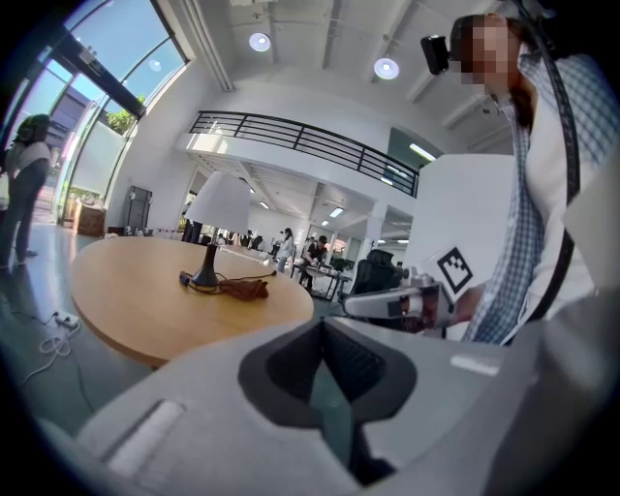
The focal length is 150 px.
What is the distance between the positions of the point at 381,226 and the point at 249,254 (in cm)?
250.9

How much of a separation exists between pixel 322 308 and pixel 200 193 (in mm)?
2281

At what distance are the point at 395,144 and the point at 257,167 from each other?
3539 millimetres

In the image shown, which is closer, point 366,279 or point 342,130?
point 366,279

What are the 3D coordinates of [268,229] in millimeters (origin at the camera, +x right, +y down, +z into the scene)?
(-1668, -618, 5009)

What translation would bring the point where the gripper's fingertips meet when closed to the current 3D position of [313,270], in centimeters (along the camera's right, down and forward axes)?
(-5.7, 42.2, 270.8)

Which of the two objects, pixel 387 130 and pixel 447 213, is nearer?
pixel 447 213

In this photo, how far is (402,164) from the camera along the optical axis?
9.584 feet

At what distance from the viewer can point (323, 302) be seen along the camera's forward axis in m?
2.534

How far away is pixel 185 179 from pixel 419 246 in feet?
19.052

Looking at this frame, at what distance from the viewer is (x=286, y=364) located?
0.213 ft

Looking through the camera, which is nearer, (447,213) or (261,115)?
(447,213)

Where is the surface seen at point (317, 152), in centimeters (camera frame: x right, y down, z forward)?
(2.8, -199.6, 278.5)

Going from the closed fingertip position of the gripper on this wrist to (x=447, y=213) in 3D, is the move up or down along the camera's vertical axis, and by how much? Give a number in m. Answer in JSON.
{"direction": "up", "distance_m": 0.583}

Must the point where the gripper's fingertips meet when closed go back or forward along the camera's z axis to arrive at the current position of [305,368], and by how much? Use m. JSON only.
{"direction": "back", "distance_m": 0.031}

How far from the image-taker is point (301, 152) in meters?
2.638

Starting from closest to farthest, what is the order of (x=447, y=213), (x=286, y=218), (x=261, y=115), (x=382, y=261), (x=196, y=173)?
(x=382, y=261)
(x=447, y=213)
(x=261, y=115)
(x=196, y=173)
(x=286, y=218)

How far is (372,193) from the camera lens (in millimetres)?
2774

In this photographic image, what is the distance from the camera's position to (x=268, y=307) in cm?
42.2

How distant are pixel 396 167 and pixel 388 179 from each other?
42.8cm

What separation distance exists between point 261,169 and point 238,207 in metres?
3.496

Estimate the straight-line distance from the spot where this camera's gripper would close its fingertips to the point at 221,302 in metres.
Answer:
0.371

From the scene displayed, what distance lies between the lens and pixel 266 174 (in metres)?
3.440

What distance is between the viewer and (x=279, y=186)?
3963 millimetres

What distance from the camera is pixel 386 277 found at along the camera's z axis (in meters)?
1.586

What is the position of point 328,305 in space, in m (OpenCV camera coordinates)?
(0.229, 1.048, 2.467)

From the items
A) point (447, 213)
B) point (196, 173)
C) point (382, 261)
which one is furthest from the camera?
point (196, 173)
